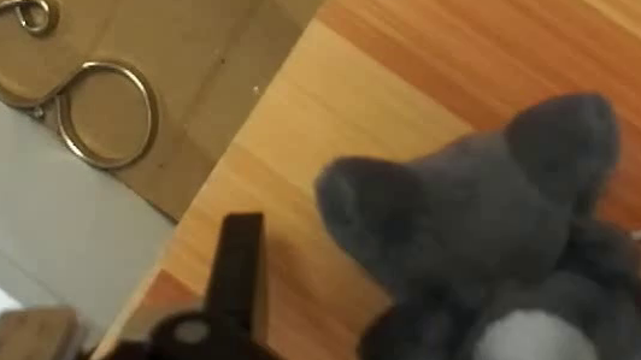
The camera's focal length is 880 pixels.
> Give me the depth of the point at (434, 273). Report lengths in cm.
14.7 cm
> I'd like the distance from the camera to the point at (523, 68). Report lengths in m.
0.164 m
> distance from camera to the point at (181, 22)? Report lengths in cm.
27.4 cm
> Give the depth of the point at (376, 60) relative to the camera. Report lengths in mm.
169 mm
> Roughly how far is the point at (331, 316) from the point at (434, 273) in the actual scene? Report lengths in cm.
3.4 cm
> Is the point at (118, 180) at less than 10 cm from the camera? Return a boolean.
False
